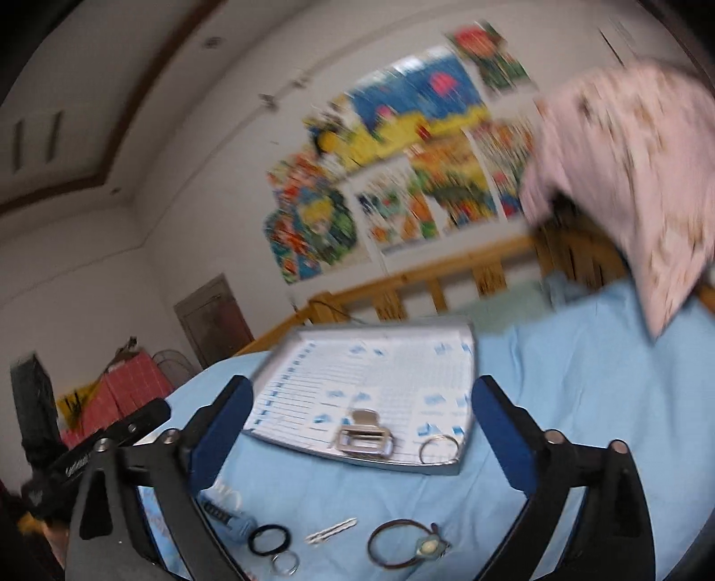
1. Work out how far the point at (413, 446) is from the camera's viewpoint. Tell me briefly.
0.275 m or so.
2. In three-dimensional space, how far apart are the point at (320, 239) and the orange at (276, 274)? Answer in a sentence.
There isn't an orange in this view.
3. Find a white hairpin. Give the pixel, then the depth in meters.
(331, 532), 0.201 m
